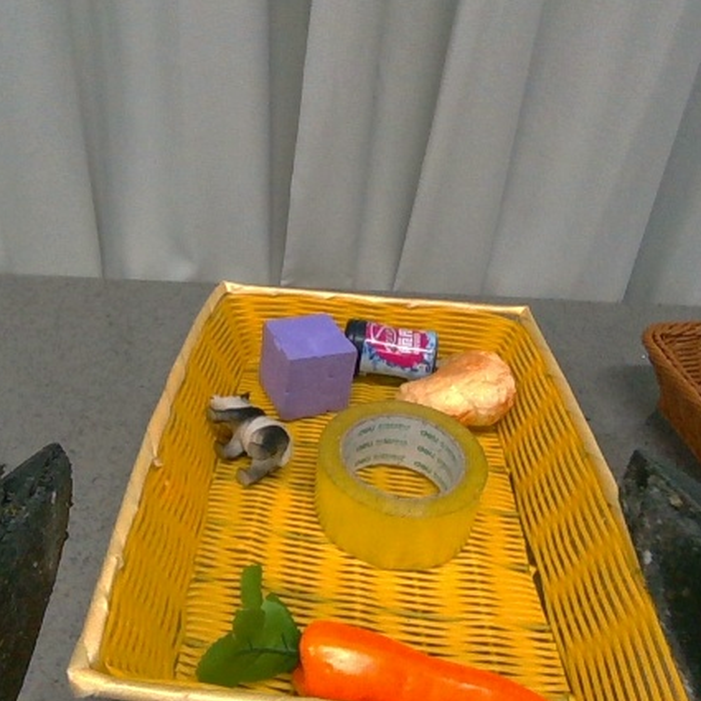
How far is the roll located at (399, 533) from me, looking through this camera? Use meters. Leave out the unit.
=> 0.391
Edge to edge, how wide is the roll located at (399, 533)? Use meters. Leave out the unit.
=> 0.099
